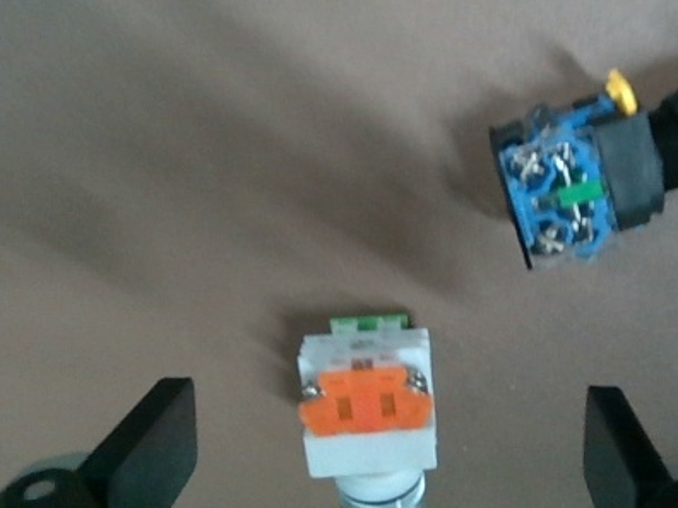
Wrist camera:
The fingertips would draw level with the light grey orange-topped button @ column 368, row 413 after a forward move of 1.1 centimeters.
